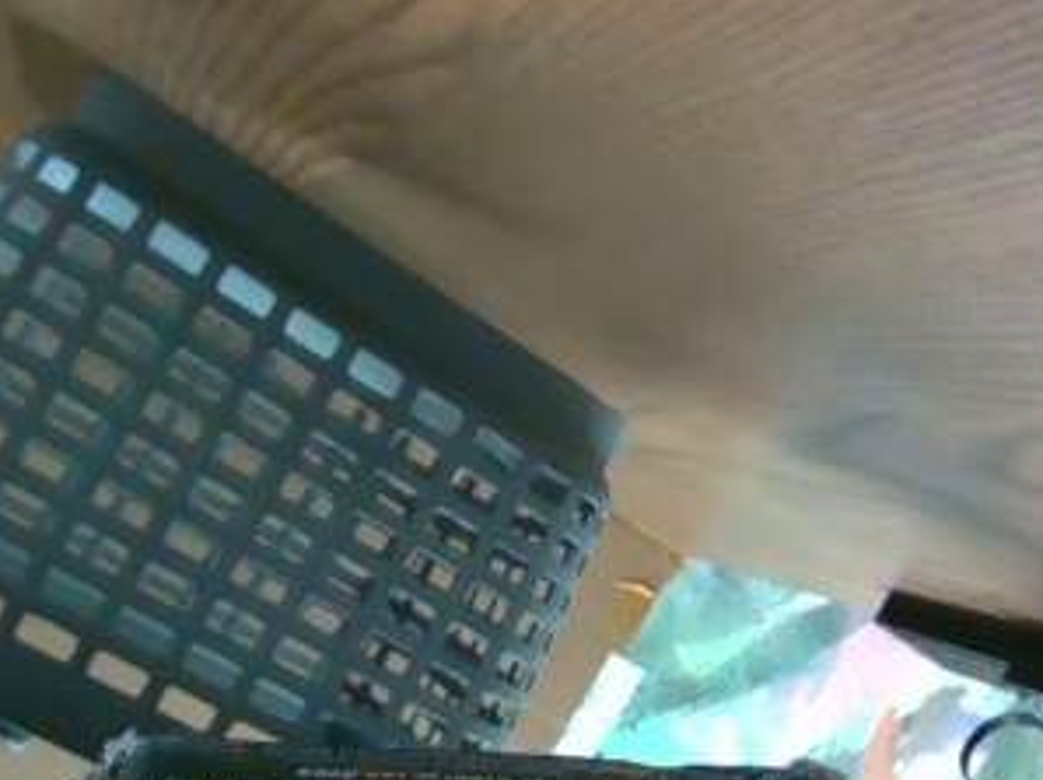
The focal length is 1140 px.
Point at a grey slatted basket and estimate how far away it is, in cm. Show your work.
Position in the image: (141, 508)
Opposite edges: (31, 731), (299, 272)
Size in pixels = √((299 − 31)² + (731 − 272)²) = 532 px
True size ≈ 23.7 cm
Depth = focal length × true size ÷ size in pixels = 1140 × 23.7 ÷ 532 = 50.8 cm
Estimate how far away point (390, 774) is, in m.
0.088
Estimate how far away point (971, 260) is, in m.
0.250
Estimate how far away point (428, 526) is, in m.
0.559
